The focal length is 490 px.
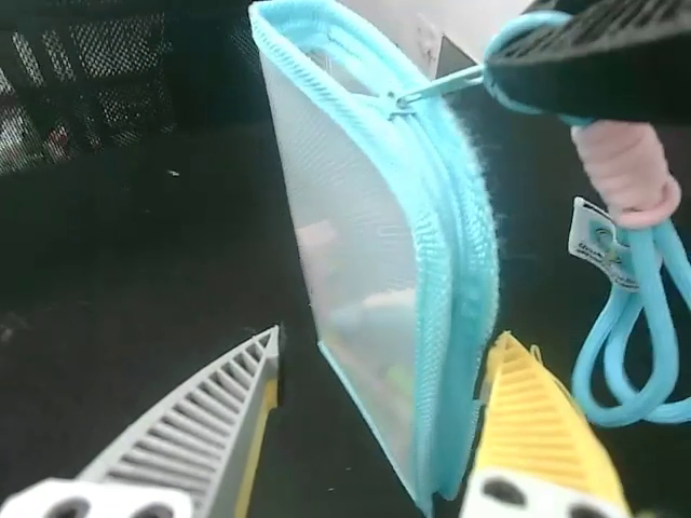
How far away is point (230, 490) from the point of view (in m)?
0.087

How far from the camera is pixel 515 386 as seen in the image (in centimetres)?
9.9

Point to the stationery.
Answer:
(362, 318)

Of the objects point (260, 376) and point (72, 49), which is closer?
point (260, 376)

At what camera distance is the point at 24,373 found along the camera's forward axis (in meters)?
0.342

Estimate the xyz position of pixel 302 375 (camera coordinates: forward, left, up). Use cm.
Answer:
(32.1, 2.0, -8.0)

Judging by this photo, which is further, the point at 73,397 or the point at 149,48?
the point at 149,48

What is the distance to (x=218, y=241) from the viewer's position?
0.420m

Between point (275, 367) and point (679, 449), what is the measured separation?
0.879ft

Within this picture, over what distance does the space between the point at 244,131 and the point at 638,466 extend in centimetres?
45.7

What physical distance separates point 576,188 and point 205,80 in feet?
1.196

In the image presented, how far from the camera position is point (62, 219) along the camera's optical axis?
455 mm

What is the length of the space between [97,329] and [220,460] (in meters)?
0.318

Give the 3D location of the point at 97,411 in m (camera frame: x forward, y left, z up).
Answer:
(0.316, 0.151, -0.102)

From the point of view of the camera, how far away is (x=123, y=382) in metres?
0.331

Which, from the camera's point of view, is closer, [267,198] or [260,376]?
[260,376]

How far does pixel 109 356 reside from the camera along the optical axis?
0.346m

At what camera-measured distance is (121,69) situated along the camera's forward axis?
457mm
